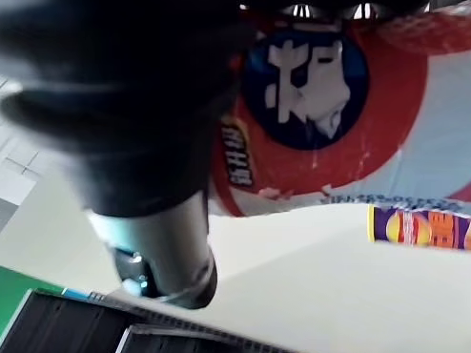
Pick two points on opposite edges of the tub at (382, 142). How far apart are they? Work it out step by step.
Real size ≈ 4.9 cm
Edges: (382, 207), (384, 24)
Apparent size = √((384 − 382)² + (207 − 24)²) = 183 px
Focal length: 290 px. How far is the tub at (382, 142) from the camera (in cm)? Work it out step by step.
Distance = focal length × real size / apparent size = 290 × 4.9 / 183 = 7.8 cm
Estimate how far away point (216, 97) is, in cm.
6.2
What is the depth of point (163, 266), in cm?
8.2
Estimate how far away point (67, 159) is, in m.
0.061
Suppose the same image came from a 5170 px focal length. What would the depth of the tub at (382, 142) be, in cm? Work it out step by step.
Distance = focal length × real size / apparent size = 5170 × 4.9 / 183 = 138.4 cm
